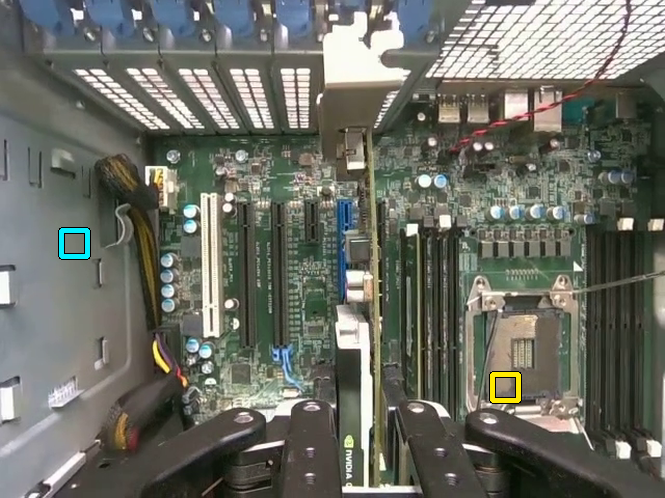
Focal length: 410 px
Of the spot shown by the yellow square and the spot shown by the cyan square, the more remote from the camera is the spot shown by the yellow square.
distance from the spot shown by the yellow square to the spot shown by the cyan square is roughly 10.1 inches
